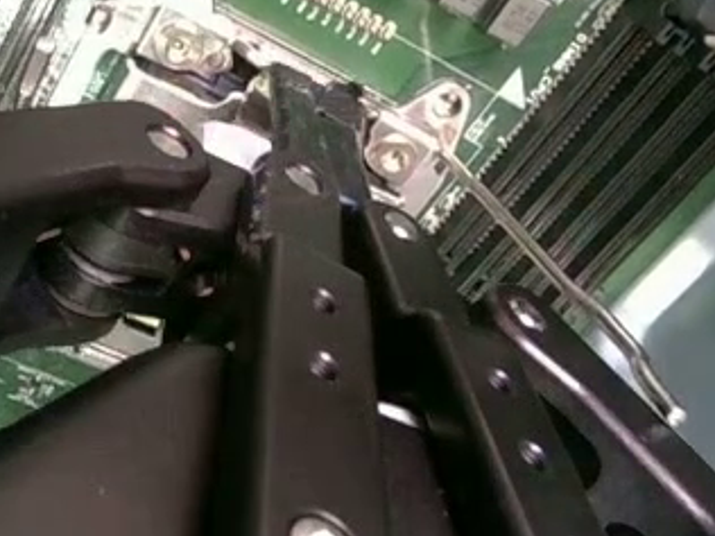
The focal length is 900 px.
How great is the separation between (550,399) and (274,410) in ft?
0.169

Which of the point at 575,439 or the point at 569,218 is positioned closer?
the point at 575,439

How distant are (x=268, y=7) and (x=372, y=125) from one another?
29mm

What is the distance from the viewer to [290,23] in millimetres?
157

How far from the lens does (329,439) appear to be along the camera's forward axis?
0.076 metres

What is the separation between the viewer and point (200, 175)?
111mm

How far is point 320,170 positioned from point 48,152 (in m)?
0.046

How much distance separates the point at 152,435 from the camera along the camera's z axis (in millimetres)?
75

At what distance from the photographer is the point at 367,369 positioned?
0.290 ft

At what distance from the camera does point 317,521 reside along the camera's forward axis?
0.068 m

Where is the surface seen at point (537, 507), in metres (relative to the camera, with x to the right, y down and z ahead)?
(0.015, 0.021, 0.083)

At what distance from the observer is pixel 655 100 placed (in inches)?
6.91

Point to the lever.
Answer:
[541, 254]

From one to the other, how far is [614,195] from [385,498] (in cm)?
12.9

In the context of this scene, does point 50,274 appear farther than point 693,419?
No

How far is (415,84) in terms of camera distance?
16.8 cm

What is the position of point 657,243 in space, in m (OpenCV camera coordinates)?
(0.063, -0.006, 0.200)
